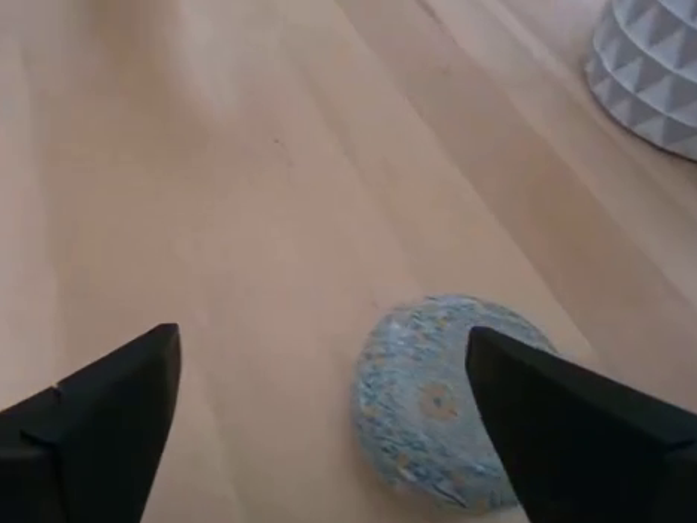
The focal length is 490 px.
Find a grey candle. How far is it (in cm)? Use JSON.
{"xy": [443, 400], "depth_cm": 13.7}
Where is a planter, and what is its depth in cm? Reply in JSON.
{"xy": [688, 75], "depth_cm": 20.4}
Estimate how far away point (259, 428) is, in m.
0.171
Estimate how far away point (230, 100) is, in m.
0.257
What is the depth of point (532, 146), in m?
0.236
